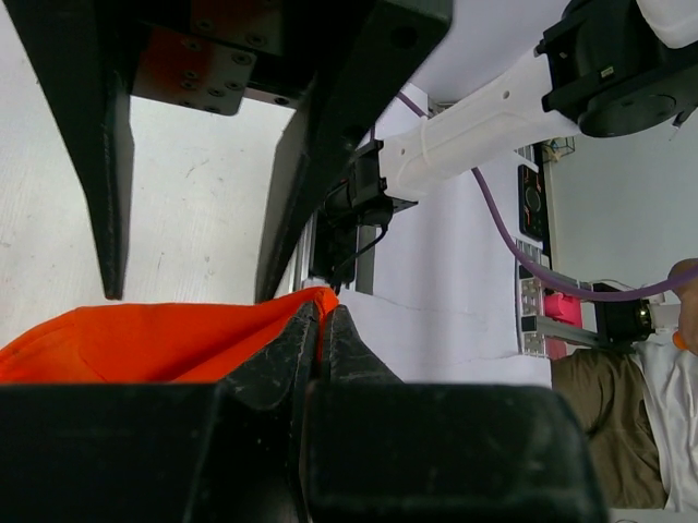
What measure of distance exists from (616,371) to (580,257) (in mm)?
1241

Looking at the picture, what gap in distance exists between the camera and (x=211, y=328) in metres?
0.186

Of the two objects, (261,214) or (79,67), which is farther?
(261,214)

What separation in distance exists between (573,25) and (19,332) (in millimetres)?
504

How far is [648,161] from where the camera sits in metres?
1.943

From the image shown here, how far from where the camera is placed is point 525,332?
84.2 cm

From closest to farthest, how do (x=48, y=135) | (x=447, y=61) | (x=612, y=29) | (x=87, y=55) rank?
1. (x=87, y=55)
2. (x=612, y=29)
3. (x=48, y=135)
4. (x=447, y=61)

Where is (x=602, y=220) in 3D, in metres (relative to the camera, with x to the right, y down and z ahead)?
(1.266, -0.218, 2.053)

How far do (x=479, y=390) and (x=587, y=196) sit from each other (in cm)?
246.6

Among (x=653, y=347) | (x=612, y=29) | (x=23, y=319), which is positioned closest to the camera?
(x=612, y=29)

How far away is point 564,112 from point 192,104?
267 millimetres

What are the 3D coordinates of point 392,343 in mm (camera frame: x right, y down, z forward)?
(75, 115, 629)

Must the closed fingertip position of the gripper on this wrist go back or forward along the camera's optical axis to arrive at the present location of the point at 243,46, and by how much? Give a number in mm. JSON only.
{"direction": "back", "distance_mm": 18}

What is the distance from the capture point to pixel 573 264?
6.950 feet

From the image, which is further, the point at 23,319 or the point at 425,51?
the point at 23,319

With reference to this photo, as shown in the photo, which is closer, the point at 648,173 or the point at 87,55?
the point at 87,55

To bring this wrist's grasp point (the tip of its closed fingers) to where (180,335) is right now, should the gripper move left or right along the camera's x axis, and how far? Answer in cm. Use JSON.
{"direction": "left", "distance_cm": 6.9}

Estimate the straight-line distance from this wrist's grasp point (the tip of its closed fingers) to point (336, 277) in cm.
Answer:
42.9

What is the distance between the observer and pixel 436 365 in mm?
680

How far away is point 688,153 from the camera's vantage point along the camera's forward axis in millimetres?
1825

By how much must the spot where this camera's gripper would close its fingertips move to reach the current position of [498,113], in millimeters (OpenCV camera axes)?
(135, -141, 199)

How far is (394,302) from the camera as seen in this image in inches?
25.57

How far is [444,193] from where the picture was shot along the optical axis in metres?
0.769

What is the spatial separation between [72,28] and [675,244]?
2.248m

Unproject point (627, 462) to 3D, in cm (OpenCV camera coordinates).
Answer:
(65.1, 44.7, 96.1)

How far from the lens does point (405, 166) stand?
44.1cm

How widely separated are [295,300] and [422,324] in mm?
546
